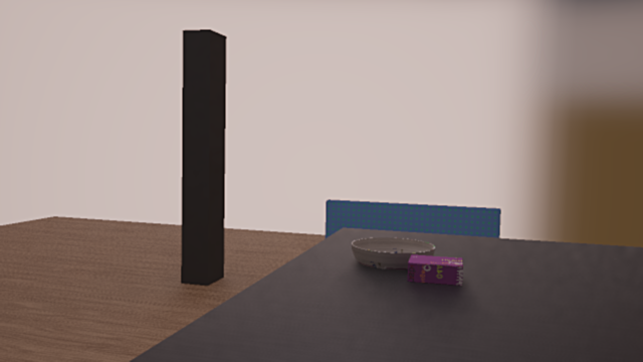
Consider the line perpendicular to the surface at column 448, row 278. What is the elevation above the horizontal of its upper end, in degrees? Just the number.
0
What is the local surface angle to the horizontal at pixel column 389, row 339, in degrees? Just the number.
0
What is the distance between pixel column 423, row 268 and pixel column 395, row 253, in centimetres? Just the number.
7
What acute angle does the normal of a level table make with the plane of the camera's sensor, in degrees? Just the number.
4
